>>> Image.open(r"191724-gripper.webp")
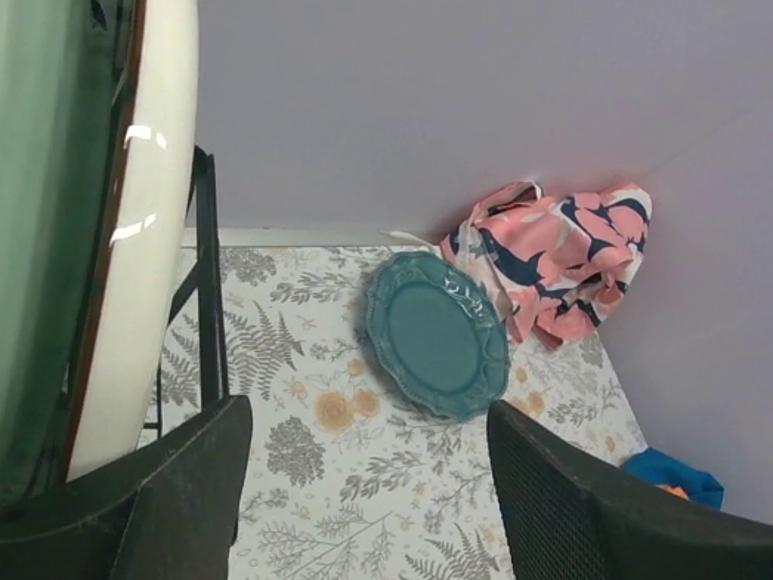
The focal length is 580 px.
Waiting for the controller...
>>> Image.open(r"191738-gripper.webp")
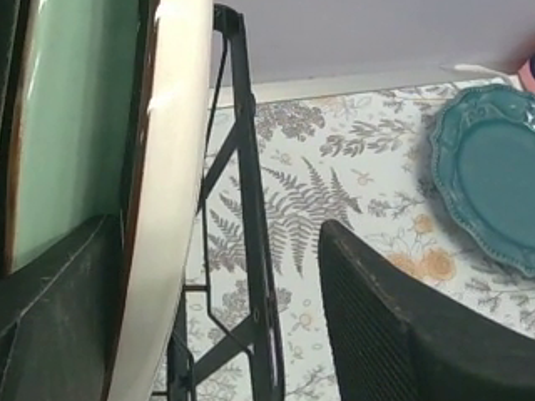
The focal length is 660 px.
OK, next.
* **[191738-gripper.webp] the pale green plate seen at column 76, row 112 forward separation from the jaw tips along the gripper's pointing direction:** 7mm
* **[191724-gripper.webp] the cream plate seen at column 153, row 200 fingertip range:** 71mm
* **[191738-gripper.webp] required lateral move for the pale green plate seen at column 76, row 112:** left
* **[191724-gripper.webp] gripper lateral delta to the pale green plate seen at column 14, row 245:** left by 67mm
